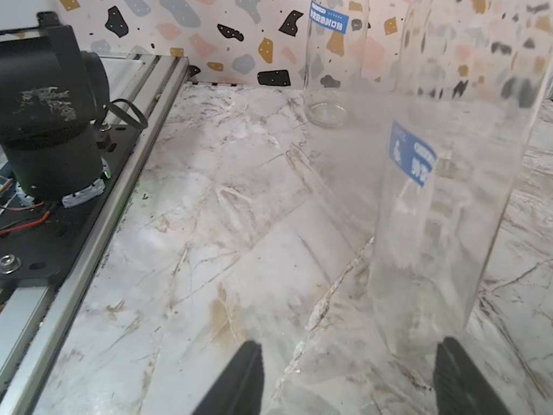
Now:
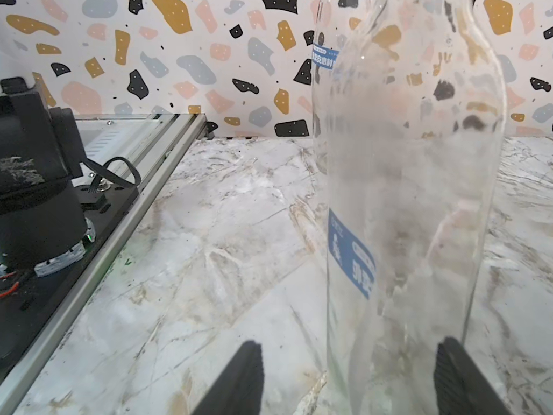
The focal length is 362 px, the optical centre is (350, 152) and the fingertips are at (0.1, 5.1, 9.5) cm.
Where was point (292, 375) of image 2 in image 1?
[307, 287]
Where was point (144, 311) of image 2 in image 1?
[171, 238]
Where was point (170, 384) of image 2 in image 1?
[207, 293]
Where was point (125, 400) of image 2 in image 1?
[172, 305]
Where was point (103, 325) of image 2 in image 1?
[136, 249]
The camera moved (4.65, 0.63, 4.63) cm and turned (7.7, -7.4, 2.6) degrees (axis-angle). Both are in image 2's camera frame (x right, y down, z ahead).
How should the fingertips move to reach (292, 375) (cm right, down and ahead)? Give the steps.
Match in image 1: (307, 287)
Lens distortion: small
Corrected for the turn = (307, 287) rotated by (-7.7, 7.4, -2.6) degrees = (360, 346)
Disparity in x = 360 − 292 = 68 px
Pixels from centre = 360 − 350 = 10 px
Depth = (focal length × move right − pixels from centre × move ahead) ÷ disparity = (362 × 4.65 − 10 × 4.63) ÷ 68 = (1683.3 − 46.3) ÷ 68 = 1637 ÷ 68 = 24.1 cm
Right of the camera ≈ -3.8 cm
Down from the camera ≈ 14.0 cm
Offset = (right, down, depth) − fingertips = (-3.8, 14.0, 24.1) − (0.1, 5.1, 9.5) = (-3.9, 8.9, 14.6) cm
If I closed now, would that point be between the fingertips? no
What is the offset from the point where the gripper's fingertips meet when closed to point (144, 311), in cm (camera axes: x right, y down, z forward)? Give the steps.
Match in image 1: (171, 238)
Lens distortion: small
Corrected for the turn = (171, 238) rotated by (-7.7, 7.4, -2.6) degrees = (225, 292)
Disparity in x = 225 − 144 = 81 px
Pixels from centre = 225 − 350 = -125 px
Depth = (focal length × move right − pixels from centre × move ahead) ÷ disparity = (362 × 4.65 − (-125) × 4.63) ÷ 81 = (1683.3 − (-578.75)) ÷ 81 = 2262.05 ÷ 81 = 27.9 cm
Right of the camera ≈ -15.9 cm
Down from the camera ≈ 11.5 cm
Offset = (right, down, depth) − fingertips = (-15.9, 11.5, 27.9) − (0.1, 5.1, 9.5) = (-16.0, 6.4, 18.4) cm
If I closed now, would that point be between the fingertips? no
